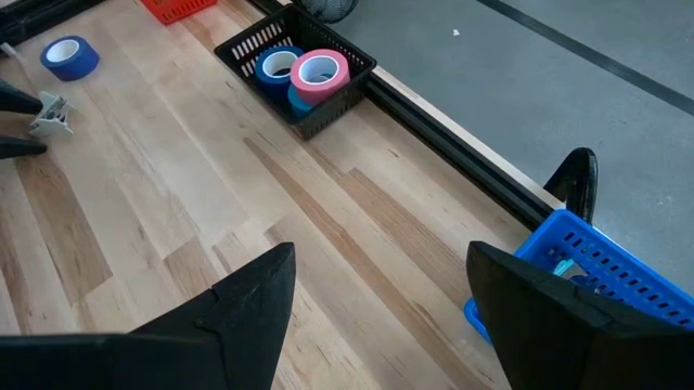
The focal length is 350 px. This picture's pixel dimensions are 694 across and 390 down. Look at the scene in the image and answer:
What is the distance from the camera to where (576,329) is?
0.062 metres

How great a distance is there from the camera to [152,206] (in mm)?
367

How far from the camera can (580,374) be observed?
0.203ft

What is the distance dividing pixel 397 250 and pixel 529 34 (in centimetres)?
173.0

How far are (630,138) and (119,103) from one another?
63.60 inches

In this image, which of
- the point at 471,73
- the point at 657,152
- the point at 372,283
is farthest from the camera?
the point at 471,73

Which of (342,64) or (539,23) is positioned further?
(539,23)

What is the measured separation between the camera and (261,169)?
0.375 meters

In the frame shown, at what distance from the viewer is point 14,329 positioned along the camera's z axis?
31.9 cm

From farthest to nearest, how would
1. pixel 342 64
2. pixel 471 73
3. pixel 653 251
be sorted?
pixel 471 73 → pixel 653 251 → pixel 342 64

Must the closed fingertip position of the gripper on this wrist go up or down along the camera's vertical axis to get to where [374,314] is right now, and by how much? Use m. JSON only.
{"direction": "down", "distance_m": 0.082}

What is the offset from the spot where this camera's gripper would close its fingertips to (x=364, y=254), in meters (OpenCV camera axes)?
(0.000, 0.035, 0.211)

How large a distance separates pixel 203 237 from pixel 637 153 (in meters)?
1.539

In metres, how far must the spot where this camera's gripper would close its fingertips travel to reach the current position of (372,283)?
0.206

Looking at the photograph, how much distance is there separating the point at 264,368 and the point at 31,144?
498 mm

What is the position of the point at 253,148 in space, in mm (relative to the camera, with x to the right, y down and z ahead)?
(-111, -51, 389)

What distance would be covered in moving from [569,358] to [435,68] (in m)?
1.668

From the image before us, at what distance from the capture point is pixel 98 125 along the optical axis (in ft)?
1.413

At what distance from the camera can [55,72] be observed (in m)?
0.463

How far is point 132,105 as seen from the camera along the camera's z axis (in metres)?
0.441

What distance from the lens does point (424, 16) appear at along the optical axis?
1.759 metres

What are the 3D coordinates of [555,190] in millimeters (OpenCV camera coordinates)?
(192, -5, 331)

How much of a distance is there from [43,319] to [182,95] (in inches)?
10.92

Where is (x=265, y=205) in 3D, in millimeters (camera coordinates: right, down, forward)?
(-89, 10, 354)

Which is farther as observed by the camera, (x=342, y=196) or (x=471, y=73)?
(x=471, y=73)

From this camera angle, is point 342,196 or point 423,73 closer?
point 342,196

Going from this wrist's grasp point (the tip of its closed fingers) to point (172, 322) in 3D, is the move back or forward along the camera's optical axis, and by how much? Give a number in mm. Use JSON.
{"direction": "back", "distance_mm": 49}
